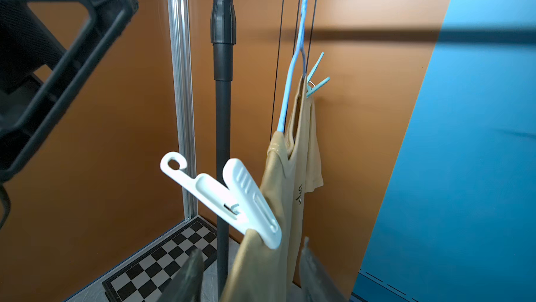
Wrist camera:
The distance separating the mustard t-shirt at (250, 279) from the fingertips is 0.8 centimeters.
